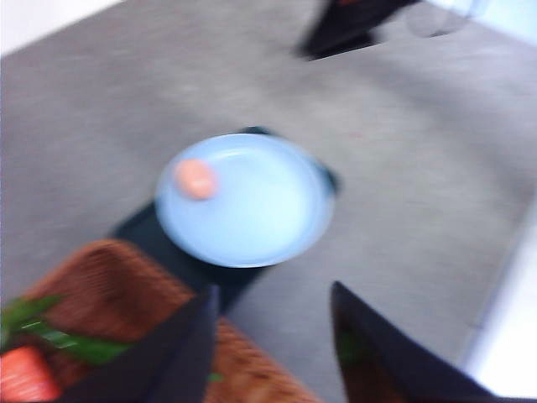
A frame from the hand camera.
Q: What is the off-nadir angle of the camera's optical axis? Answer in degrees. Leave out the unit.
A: 35
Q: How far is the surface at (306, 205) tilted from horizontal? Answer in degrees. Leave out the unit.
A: 22
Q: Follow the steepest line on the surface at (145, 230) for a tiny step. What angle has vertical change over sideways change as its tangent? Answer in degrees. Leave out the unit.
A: 0
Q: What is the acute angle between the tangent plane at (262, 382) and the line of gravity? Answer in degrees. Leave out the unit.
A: 27
